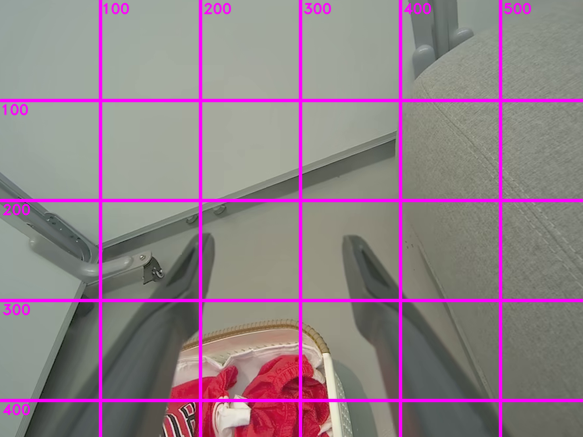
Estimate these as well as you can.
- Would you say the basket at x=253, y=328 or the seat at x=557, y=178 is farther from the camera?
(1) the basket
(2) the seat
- 1
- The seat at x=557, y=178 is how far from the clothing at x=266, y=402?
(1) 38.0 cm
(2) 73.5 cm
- 1
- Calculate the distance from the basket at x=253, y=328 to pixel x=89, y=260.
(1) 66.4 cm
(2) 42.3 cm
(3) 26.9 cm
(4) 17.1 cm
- 1
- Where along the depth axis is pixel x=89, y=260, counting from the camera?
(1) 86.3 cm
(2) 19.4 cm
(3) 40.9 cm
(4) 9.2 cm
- 1
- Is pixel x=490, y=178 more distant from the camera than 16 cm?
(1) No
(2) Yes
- 2
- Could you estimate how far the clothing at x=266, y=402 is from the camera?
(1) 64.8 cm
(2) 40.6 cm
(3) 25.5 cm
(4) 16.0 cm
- 2
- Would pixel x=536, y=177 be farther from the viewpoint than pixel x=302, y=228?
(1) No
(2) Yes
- 1
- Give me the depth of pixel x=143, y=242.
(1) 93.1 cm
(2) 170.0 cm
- 1
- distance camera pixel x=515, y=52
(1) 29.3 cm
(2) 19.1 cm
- 1
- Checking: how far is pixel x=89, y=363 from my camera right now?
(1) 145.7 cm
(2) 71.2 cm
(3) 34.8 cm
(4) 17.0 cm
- 2
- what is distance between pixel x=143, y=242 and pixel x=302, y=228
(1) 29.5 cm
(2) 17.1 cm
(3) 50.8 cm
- 3
